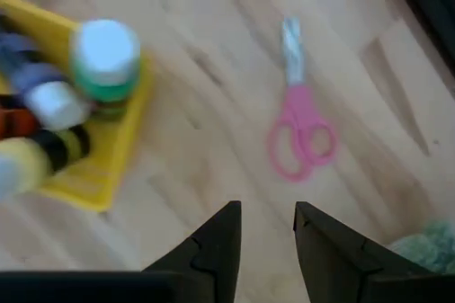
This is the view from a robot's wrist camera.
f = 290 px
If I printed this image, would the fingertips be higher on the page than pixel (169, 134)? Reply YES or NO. NO.
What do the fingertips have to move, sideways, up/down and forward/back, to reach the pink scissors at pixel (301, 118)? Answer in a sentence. The pink scissors at pixel (301, 118) are 3.8 cm to the right, 0.7 cm up and 13.6 cm forward.
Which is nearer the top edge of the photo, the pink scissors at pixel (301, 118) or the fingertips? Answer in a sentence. The pink scissors at pixel (301, 118) is closer to the top edge than the fingertips.
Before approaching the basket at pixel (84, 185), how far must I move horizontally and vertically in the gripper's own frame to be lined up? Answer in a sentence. The alignment correction needed for the basket at pixel (84, 185) in the gripper's frame is 13.1 cm to the left and 3.9 cm down.
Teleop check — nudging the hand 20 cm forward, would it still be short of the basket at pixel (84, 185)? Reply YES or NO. NO
